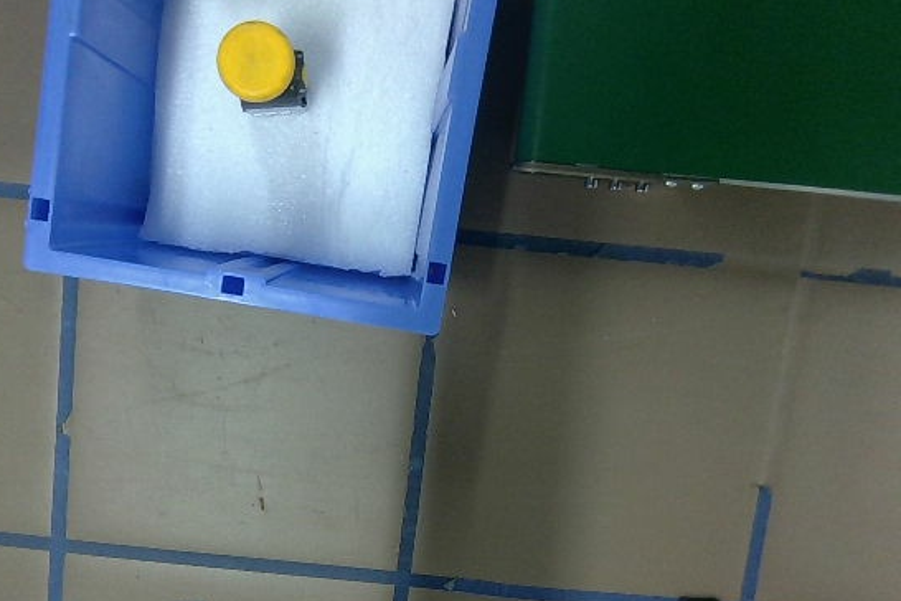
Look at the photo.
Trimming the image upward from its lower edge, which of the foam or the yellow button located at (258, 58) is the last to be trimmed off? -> The yellow button
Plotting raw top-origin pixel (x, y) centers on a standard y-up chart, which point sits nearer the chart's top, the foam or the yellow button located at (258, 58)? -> The foam
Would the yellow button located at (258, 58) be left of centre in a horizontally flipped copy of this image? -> No
